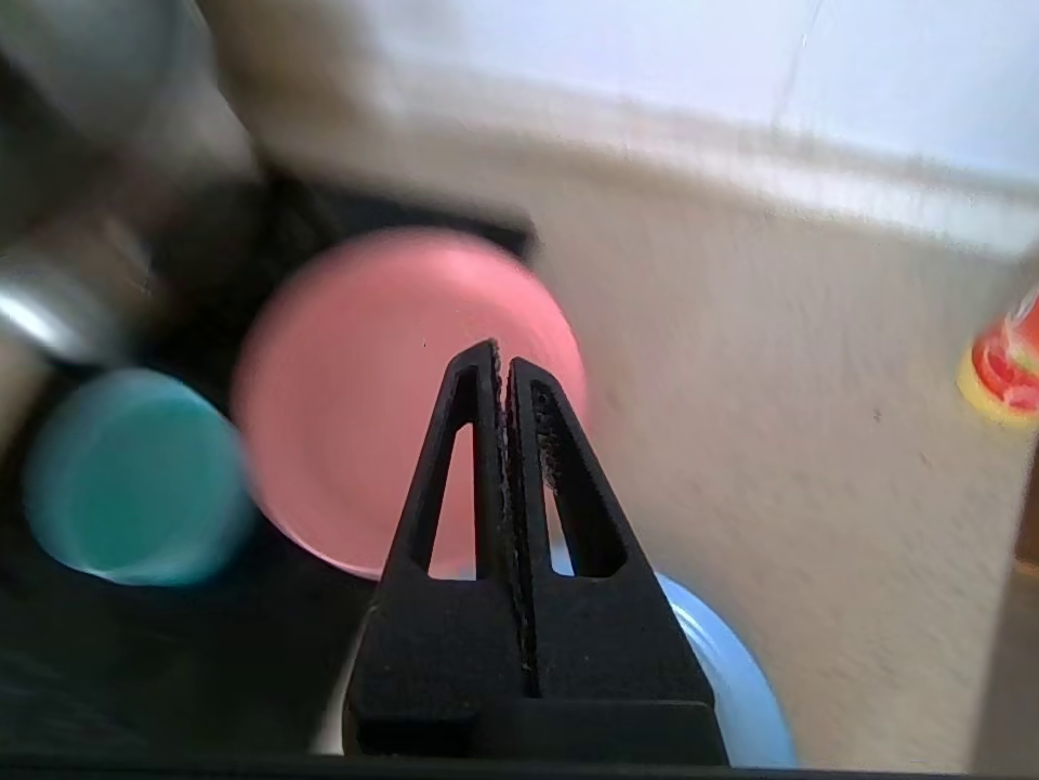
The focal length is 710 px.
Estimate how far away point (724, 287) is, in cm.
40.4
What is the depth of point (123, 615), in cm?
42.1
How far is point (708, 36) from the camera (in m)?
0.378
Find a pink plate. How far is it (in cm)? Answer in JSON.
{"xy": [339, 411], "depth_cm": 41.7}
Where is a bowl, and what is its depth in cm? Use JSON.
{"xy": [134, 477], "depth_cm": 42.3}
